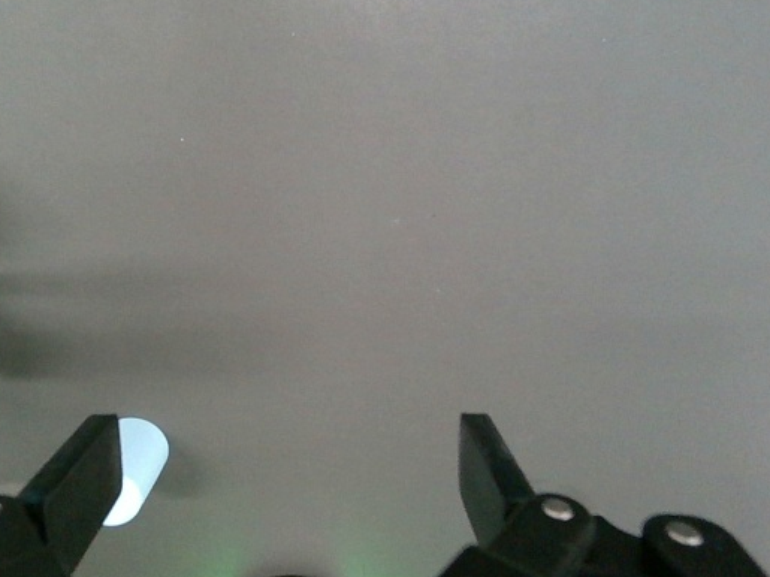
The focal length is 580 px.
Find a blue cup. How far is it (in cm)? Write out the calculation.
Location: (133, 468)
Edges: (131, 520), (146, 420)
Apparent span = √((146 − 131)² + (520 − 420)²) = 101 px
Real span ≈ 9.8 cm
Depth = focal length × real span ÷ apparent span = 580 × 9.8 ÷ 101 = 56.3 cm
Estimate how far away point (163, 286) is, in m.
0.58
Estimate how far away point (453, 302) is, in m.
0.60
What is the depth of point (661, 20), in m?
0.55
